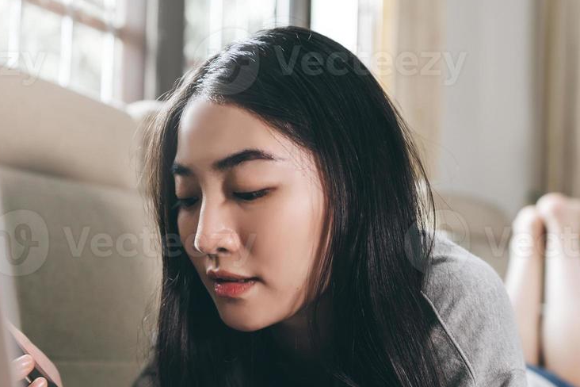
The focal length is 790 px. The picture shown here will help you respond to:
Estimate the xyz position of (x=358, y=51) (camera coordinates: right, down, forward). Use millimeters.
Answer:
(238, -492, 2816)

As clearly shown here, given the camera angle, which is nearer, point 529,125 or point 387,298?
point 387,298

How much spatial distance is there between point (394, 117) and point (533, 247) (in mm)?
1200

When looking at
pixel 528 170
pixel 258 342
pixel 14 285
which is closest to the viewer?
pixel 258 342

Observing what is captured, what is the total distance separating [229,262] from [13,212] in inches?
19.1

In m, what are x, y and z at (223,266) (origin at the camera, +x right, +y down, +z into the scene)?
(-0.06, 0.06, 0.66)

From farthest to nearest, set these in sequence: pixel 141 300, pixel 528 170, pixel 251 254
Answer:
1. pixel 528 170
2. pixel 141 300
3. pixel 251 254

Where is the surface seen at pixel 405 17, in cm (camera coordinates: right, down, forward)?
(38, -58, 271)

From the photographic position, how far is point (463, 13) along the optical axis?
3369 millimetres

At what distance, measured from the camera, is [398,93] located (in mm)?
2639

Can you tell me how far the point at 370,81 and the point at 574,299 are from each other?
112 cm

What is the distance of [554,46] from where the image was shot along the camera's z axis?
3.37 m

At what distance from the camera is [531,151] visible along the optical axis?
3.45 m

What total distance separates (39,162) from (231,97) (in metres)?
0.56

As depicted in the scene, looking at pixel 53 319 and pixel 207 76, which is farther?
pixel 53 319

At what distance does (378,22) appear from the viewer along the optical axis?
2752 millimetres

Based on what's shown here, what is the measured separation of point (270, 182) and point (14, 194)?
523 millimetres

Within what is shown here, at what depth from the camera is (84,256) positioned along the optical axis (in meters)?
1.12

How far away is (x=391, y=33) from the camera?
2.65m

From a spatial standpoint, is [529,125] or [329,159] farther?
[529,125]

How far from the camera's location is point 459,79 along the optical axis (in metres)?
3.28

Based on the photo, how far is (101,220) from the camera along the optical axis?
3.85ft

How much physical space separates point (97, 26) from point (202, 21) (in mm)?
392
